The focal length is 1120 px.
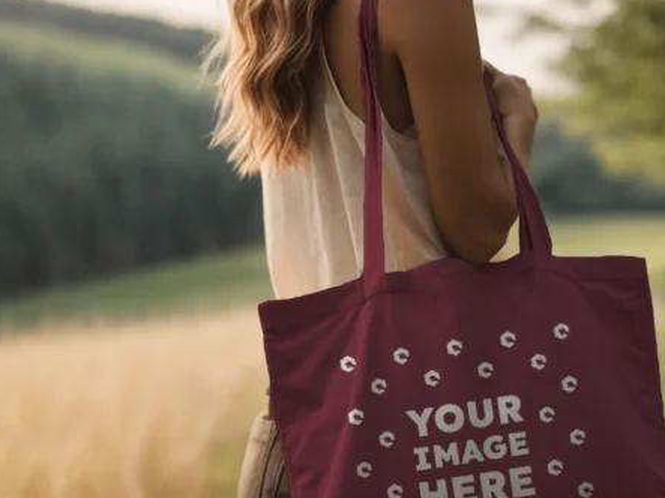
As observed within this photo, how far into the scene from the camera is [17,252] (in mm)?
15101

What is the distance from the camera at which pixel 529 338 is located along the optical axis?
1.66 metres

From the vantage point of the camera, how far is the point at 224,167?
2043 centimetres

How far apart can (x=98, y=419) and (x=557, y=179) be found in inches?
708

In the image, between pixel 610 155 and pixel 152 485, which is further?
pixel 610 155

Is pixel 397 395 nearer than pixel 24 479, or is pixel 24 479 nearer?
pixel 397 395

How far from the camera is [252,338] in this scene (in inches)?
331

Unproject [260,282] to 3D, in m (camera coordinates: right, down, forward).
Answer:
(-1.16, 0.55, 18.35)

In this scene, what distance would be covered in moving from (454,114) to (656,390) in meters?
0.56

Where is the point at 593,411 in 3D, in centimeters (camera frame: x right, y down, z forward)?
(39, 25, 166)

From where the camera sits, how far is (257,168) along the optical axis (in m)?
1.95

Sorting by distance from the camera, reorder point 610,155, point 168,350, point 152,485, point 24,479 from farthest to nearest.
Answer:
point 168,350, point 610,155, point 152,485, point 24,479

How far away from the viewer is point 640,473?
5.49 feet

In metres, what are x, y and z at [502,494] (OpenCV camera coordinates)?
(0.25, 0.36, 1.63)

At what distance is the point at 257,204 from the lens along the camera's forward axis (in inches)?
817

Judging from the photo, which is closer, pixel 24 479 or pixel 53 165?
pixel 24 479

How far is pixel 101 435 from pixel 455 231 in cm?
302

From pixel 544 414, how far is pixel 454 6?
0.61 metres

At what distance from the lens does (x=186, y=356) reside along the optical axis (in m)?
6.94

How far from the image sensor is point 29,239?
15.8 m

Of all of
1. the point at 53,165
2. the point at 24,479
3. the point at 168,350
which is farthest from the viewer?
the point at 53,165

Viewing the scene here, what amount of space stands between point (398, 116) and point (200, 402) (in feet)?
14.0

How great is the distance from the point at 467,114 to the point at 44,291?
14.2m
